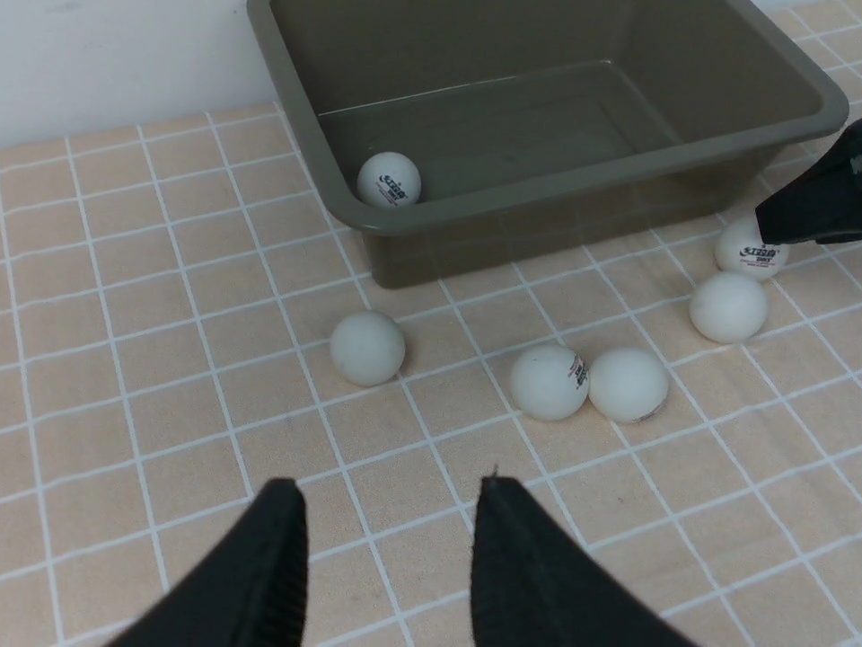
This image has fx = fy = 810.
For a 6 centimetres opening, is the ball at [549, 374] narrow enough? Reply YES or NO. YES.
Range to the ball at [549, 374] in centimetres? 40.5 centimetres.
